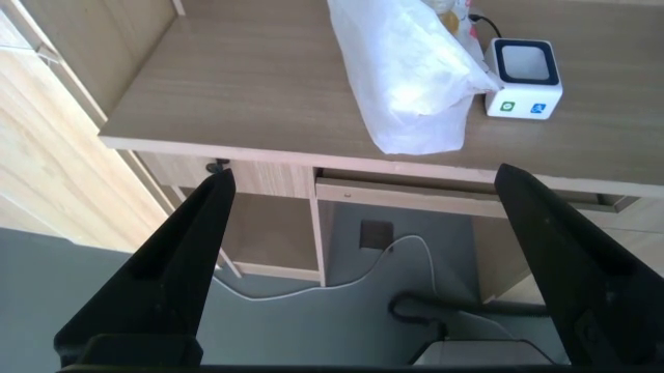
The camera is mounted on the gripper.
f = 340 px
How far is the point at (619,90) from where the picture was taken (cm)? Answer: 56.9
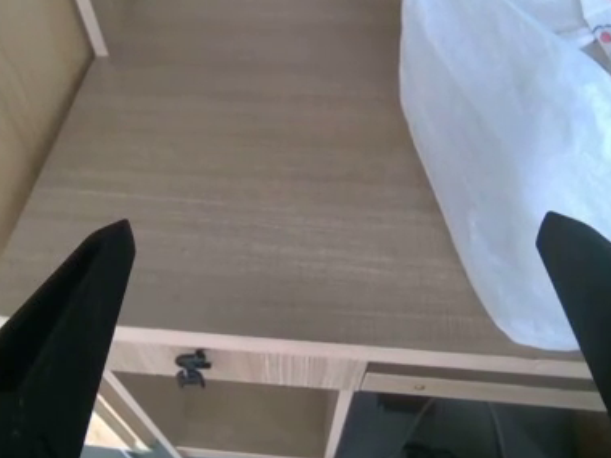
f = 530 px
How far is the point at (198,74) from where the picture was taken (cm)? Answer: 59.0
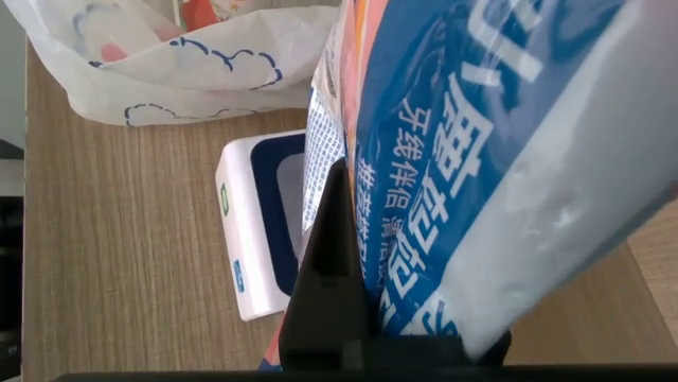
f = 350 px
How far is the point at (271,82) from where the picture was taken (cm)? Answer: 17.5
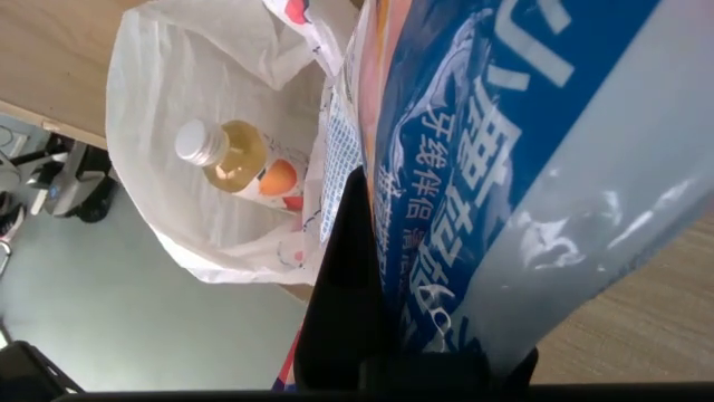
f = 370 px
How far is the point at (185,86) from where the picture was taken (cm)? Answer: 37.0
